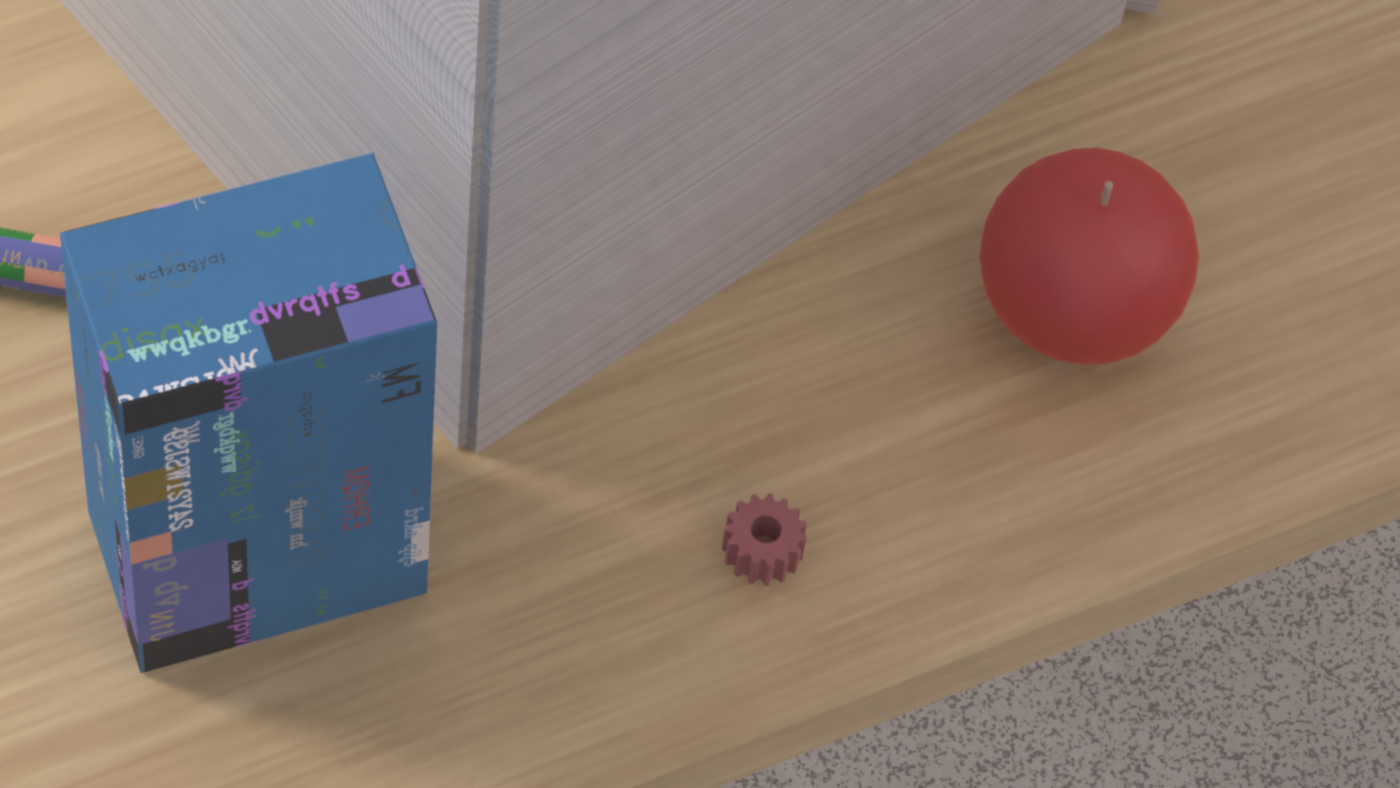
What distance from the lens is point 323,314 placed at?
121.3 cm

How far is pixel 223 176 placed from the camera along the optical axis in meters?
1.42

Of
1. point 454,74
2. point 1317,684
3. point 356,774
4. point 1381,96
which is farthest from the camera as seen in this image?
point 1317,684

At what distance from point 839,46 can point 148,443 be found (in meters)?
0.26

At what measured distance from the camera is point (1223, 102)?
1469 millimetres

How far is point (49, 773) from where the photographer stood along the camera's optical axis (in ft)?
4.32

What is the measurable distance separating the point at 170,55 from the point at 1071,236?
0.955 feet

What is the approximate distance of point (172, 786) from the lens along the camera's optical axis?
1.32m

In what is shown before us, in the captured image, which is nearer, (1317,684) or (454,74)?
(454,74)

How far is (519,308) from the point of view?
4.338 feet

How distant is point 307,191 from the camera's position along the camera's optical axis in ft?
4.04

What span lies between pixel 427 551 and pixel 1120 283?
0.23 meters

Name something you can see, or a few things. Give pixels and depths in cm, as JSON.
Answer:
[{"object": "box", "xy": [254, 408], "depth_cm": 122.0}]

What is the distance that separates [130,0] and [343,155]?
12.1 centimetres

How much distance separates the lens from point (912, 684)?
136.0 centimetres

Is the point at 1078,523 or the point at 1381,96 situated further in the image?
the point at 1381,96

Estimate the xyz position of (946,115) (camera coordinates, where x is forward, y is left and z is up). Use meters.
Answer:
(1.438, -0.081, 0.091)

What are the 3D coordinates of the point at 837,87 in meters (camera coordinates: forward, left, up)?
(1.361, -0.043, 0.095)
